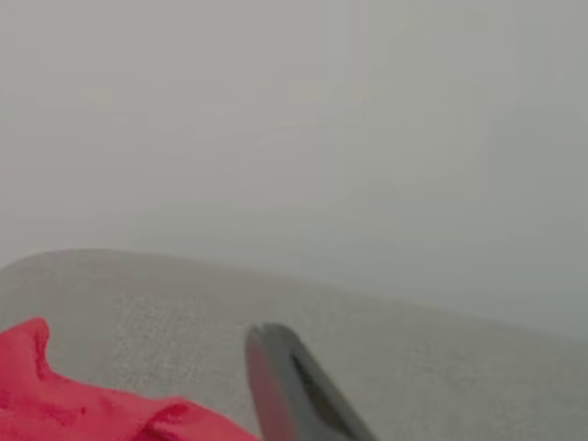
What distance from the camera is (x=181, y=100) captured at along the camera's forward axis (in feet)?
1.82

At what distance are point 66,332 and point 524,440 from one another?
0.22 metres

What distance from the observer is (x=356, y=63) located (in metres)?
0.52

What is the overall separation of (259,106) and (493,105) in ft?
0.51

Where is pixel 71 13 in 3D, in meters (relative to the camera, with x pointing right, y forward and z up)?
(-0.166, 0.532, 0.158)

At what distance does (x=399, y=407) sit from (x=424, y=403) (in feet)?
0.04

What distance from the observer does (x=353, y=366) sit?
37.8 cm

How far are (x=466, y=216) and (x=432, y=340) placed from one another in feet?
0.60

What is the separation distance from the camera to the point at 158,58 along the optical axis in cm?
54.0

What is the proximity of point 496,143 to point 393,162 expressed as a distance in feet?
0.22

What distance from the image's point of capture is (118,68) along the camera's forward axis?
548 mm

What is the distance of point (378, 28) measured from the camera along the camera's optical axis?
50.9cm

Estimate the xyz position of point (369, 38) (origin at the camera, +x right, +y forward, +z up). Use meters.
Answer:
(0.048, 0.513, 0.121)

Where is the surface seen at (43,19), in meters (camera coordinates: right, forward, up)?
(-0.191, 0.538, 0.157)

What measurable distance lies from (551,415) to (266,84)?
0.953 ft

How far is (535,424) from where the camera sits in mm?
357

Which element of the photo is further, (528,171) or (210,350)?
(528,171)

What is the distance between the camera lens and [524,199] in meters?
0.55

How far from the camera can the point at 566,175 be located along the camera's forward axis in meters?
0.54
